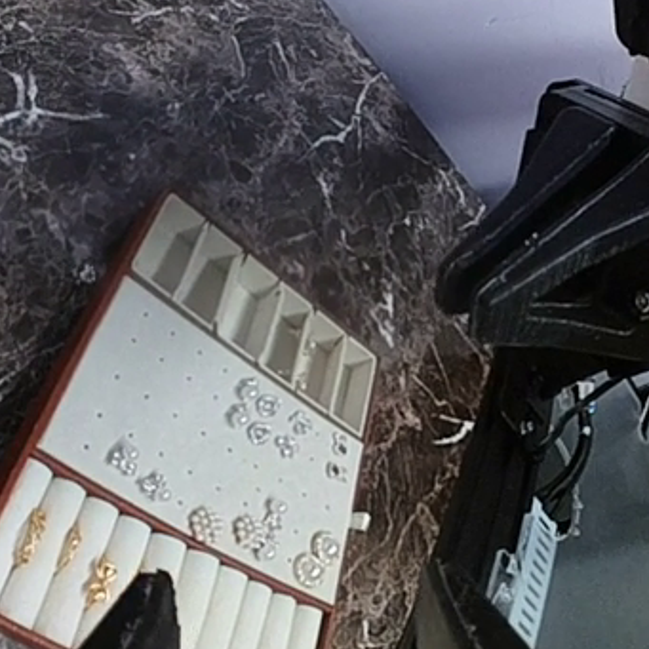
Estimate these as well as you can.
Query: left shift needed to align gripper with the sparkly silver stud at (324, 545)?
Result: no
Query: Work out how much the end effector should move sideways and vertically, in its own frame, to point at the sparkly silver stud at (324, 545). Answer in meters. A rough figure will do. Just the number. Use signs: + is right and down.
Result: (0.01, 0.14)
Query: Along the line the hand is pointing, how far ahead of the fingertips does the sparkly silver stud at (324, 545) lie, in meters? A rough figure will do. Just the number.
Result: 0.13
